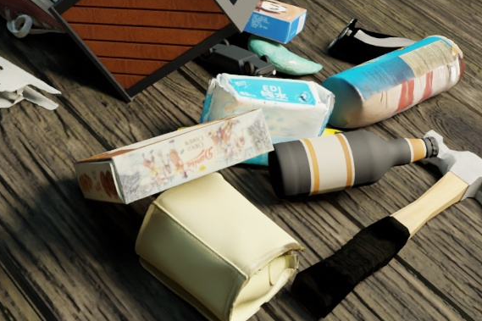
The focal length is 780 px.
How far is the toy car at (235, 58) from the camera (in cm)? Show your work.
Edge pixels: (207, 51), (273, 75)
True size parallel to the image plane ≈ 8.9 cm
Size in pixels = √((273 − 207)² + (75 − 51)²) = 70 px
Distance from the camera = focal length × true size / size in pixels = 780 × 8.9 / 70 = 99.2 cm
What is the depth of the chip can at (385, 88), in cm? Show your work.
Edge pixels: (329, 117), (464, 63)
True size parallel to the image plane ≈ 18.8 cm
Size in pixels = √((464 − 329)² + (117 − 63)²) = 145 px
Distance from the camera = focal length × true size / size in pixels = 780 × 18.8 / 145 = 101.1 cm
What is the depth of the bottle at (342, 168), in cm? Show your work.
Edge pixels: (269, 173), (438, 145)
True size parallel to the image plane ≈ 18.2 cm
Size in pixels = √((438 − 269)² + (173 − 145)²) = 171 px
Distance from the camera = focal length × true size / size in pixels = 780 × 18.2 / 171 = 83.0 cm
